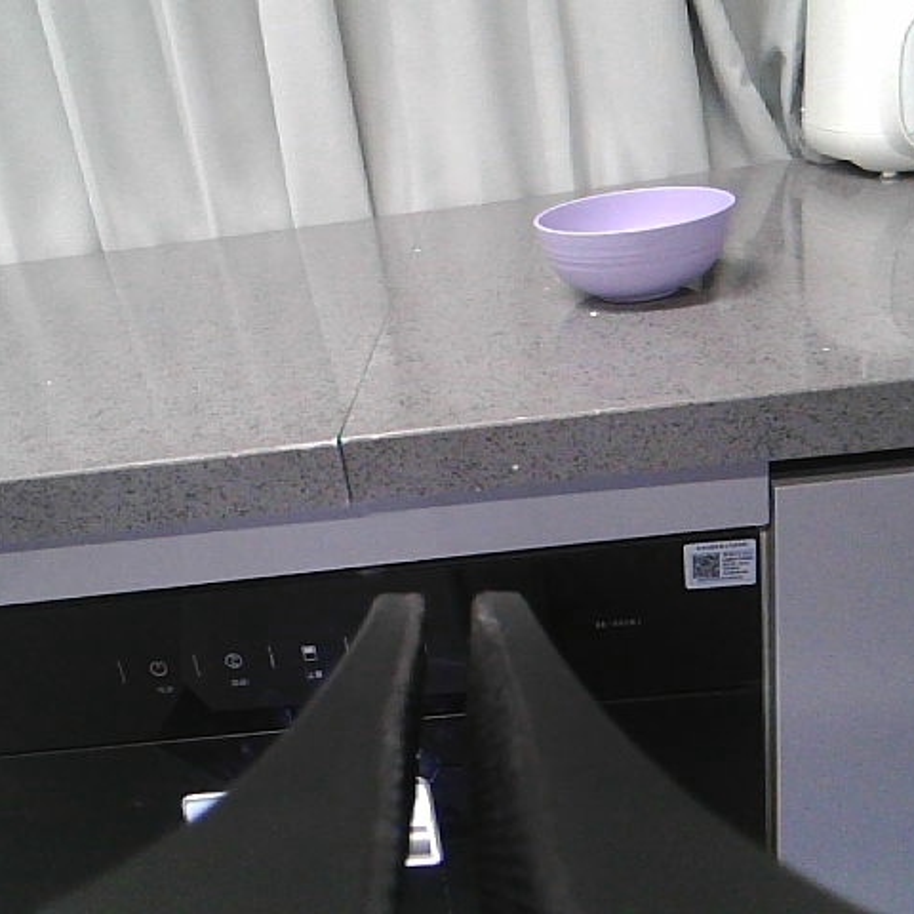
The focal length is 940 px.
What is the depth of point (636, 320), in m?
0.608
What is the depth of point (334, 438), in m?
0.500
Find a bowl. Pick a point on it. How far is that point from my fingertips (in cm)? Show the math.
Where the fingertips would meet: at (449, 662), depth ~ 12.0 cm
Bowl: at (623, 246), depth ~ 59.2 cm
Ahead = object depth - fingertip depth = 59.2 - 12.0 = 47.2 cm
Right of the fingertips ~ 10.9 cm
Down from the fingertips ~ -14.3 cm
Total distance = sqrt(ahead**2 + right**2 + down**2) = sqrt(47.2**2 + 10.9**2 + (-14.3)**2) = 50.5 cm
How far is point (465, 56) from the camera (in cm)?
102.6
